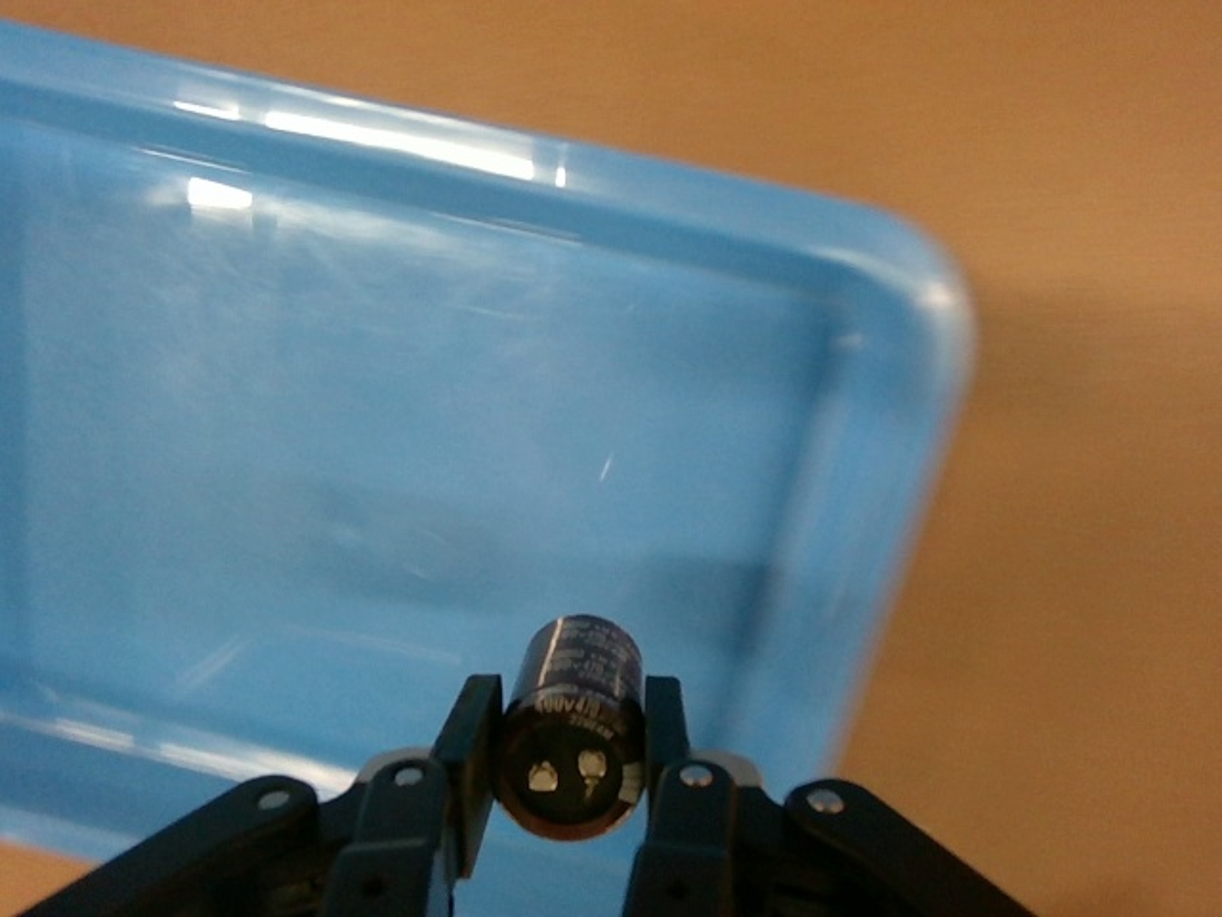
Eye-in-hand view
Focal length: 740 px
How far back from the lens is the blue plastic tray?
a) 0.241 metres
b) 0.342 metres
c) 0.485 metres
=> a
